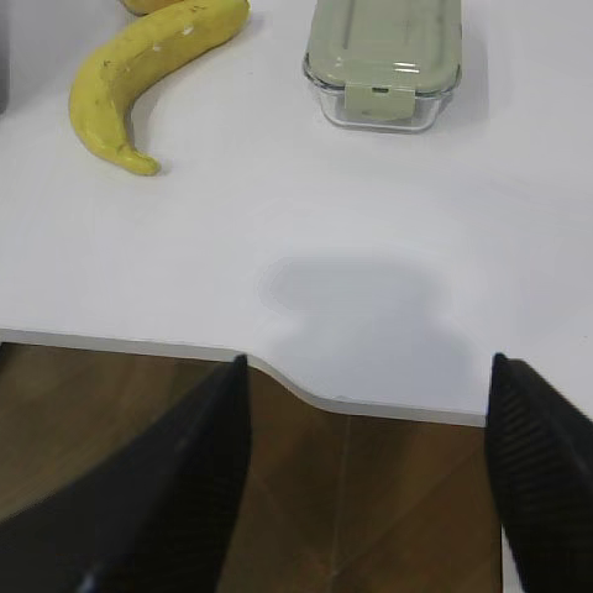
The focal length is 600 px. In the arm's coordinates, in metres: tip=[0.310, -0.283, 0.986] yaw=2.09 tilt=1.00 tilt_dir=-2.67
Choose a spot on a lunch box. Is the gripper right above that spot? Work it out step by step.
Lunch box: at (384, 56)
Going straight down, the gripper lands at: (337, 549)
Error right in the image ≈ 0.026 m
Error up in the image ≈ 0.290 m
Image right, in the arm's axes = (cos(yaw), sin(yaw)) = (cos(2.09), sin(2.09)) = (-0.496, 0.868)
Image up, in the arm's axes = (-sin(yaw), cos(yaw)) = (-0.868, -0.496)
Move = error right × image right + error up × image up = 0.026 × (-0.496, 0.868) + 0.290 × (-0.868, -0.496) = (-0.265, -0.121) m
Goal = tip + move = (0.310, -0.283) + (-0.265, -0.121) = (0.045, -0.404) m
Length of the move = √((-0.265)² + (-0.121)²) = 0.291 m
Lined up (within 0.02 m)? 0.291 ≥ 0.02, so no
